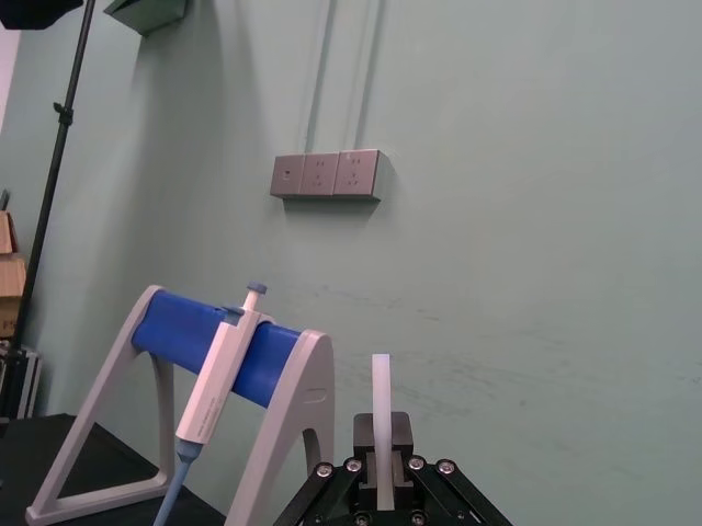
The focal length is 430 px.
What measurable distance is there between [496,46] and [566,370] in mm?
537

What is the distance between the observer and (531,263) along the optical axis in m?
0.645

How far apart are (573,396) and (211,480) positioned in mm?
773

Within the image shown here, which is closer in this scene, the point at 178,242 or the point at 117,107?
the point at 178,242

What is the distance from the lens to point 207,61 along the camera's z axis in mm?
1194

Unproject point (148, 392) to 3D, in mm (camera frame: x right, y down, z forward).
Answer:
(-549, 327, 1140)

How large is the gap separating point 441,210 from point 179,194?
30.61 inches

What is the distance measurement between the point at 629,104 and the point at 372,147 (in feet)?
1.388

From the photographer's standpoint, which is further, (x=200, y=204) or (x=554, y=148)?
(x=200, y=204)

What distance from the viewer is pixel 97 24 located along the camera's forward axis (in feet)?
5.402

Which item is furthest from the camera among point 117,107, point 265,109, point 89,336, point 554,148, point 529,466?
point 117,107

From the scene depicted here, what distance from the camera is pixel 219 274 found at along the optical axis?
40.77 inches

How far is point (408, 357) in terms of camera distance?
733mm

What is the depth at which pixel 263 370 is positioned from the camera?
0.377 m

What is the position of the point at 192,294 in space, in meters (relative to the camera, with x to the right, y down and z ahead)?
(-0.410, 0.061, 1.086)

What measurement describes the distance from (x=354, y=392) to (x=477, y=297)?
28.2cm

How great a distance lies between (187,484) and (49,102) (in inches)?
67.68

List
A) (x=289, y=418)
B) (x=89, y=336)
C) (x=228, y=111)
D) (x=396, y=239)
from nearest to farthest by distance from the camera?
(x=289, y=418) → (x=396, y=239) → (x=228, y=111) → (x=89, y=336)

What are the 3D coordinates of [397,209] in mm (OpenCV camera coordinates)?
(77, -109, 786)

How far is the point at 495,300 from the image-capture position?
667 millimetres

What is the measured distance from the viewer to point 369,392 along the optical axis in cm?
76.5

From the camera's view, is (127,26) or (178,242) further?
(127,26)

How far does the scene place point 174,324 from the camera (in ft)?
1.568
